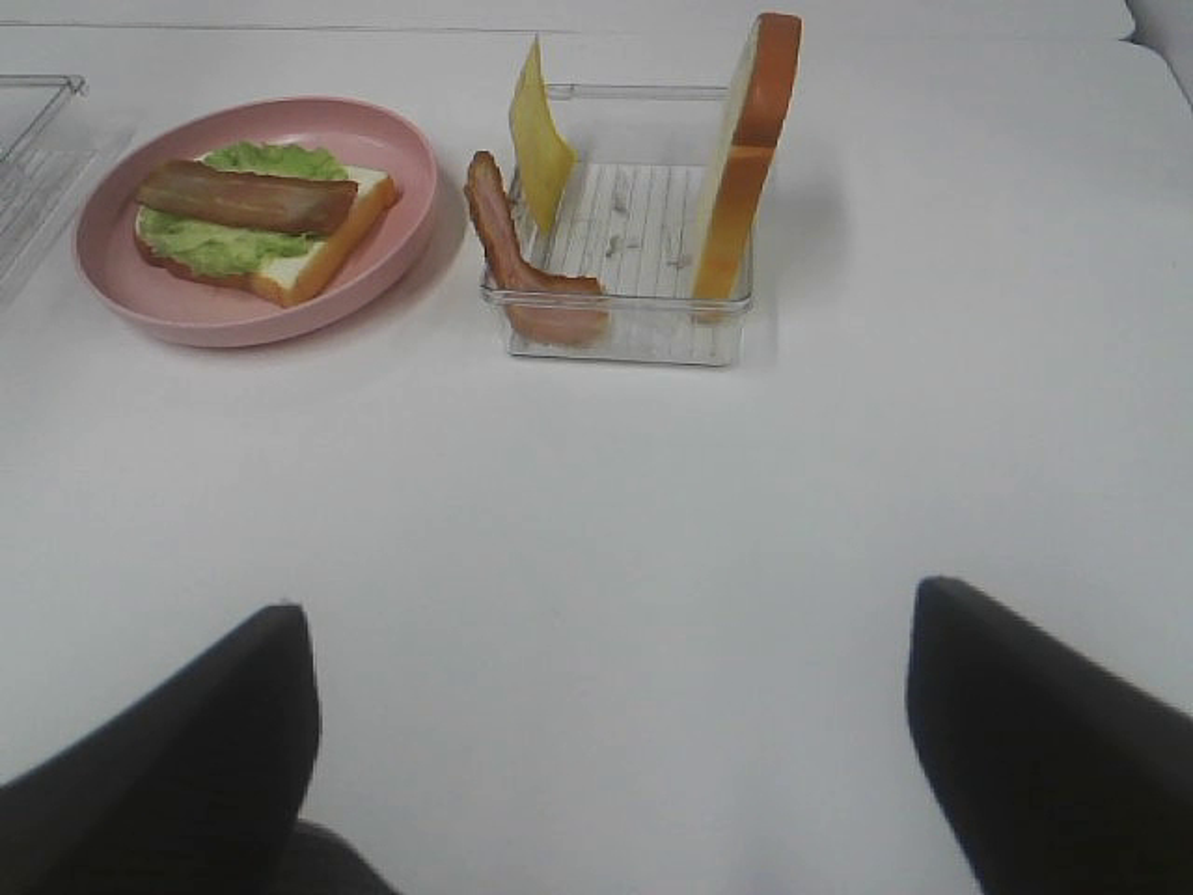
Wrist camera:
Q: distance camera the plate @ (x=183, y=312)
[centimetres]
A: 51.3
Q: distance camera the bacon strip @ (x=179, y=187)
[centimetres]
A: 54.4
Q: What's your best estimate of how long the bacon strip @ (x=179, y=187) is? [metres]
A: 0.125
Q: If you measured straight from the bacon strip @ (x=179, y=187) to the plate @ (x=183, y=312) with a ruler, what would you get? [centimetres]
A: 8.3
